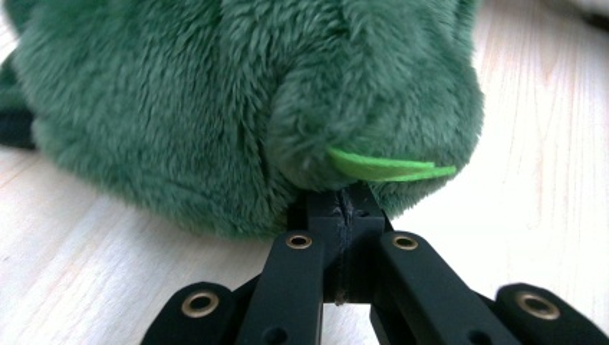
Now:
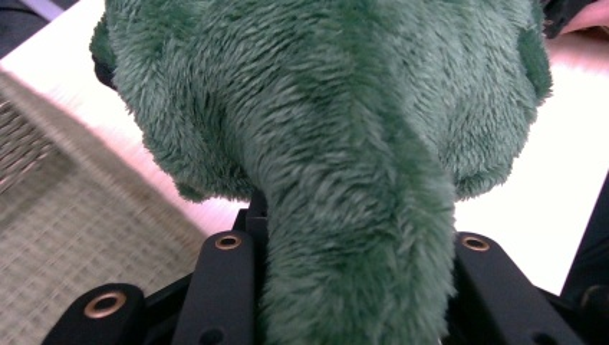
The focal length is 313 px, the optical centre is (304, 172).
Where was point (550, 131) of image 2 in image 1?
[546, 133]
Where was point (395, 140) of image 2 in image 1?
moved
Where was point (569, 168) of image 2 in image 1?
[606, 208]
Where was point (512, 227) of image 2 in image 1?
out of view
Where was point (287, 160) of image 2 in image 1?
moved
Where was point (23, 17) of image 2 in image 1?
out of view
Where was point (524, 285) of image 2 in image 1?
on the gripper
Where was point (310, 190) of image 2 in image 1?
moved
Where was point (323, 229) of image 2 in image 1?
moved
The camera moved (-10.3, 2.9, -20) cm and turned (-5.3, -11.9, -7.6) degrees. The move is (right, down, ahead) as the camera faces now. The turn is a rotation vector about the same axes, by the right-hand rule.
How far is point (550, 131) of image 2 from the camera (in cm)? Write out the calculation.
Same point in image 1: (546, 133)
Lens distortion: small
Corrected for the turn = (546, 133) rotated by (5.3, 11.9, 7.6) degrees = (683, 136)
Shift in x = 683 - 550 = 133 px
Pixels from centre = 683 - 304 = 379 px
Depth = (focal length * move right - pixels from centre * move ahead) / shift = (313 * (-10.3) - 379 * (-20)) / 133 = (-3223.9 - (-7580)) / 133 = 4356.1 / 133 = 32.8 cm
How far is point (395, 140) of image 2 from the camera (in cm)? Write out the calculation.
Same point in image 1: it moved, so can't triangulate
Depth by eye ~ 6.5 cm
